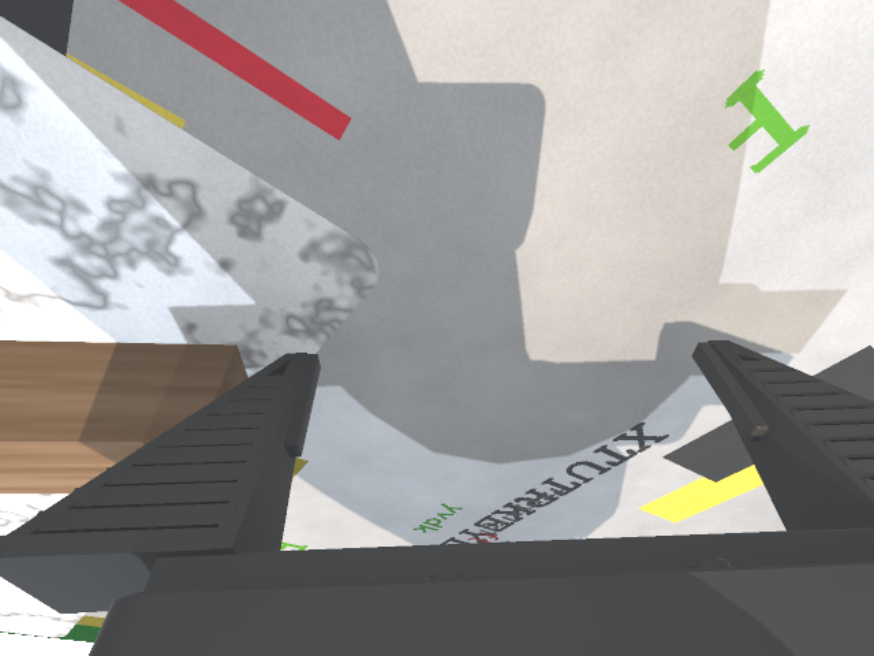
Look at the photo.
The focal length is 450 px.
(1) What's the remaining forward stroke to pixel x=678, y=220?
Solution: 0.6 in.
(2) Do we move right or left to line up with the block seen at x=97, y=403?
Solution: Left.
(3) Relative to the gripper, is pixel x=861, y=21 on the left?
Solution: Nope.
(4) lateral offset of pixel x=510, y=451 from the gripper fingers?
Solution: Right: 0.4 in.
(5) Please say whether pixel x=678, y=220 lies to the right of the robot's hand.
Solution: Yep.
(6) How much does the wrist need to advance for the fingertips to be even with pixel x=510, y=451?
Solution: 0.7 in.
